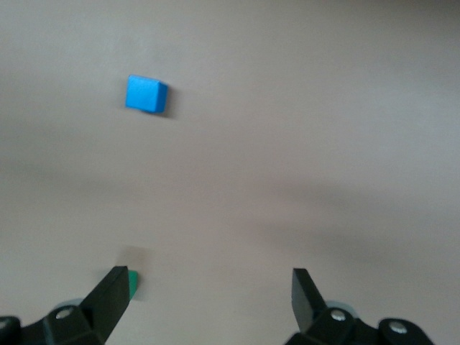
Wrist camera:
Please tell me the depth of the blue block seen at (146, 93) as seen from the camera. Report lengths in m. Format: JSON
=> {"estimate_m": 0.418}
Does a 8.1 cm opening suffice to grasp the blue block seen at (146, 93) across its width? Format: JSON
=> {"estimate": true}
